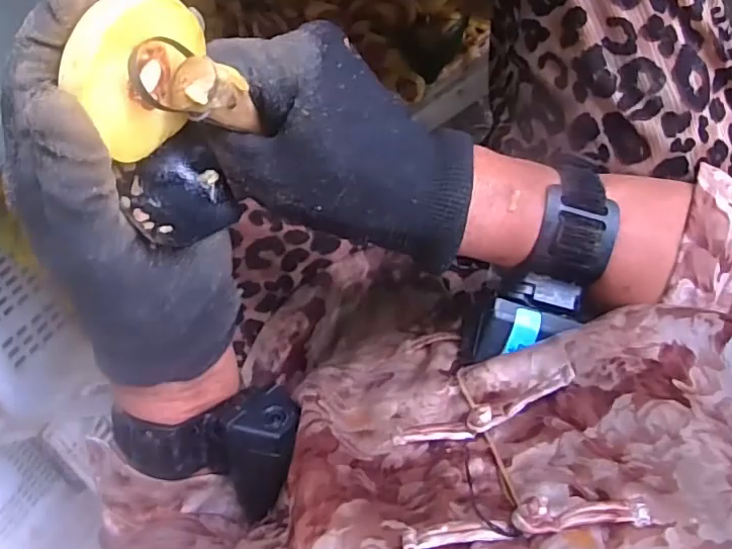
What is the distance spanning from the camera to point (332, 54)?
0.753ft

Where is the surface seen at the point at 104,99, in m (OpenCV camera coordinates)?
(-0.089, -0.061, 0.196)

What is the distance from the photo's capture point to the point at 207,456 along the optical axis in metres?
0.293

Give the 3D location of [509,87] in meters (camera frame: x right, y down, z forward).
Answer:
(0.086, -0.100, 0.339)

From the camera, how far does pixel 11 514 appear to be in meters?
1.074

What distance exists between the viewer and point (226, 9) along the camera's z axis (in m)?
0.519

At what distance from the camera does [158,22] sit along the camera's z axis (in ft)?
0.666

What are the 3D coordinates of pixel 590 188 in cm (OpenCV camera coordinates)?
(9.9, -3.2, 25.6)

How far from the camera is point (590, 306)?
0.277 m

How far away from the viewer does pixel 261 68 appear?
225 mm

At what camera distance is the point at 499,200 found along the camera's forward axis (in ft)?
0.826

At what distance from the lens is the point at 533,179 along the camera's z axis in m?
0.259
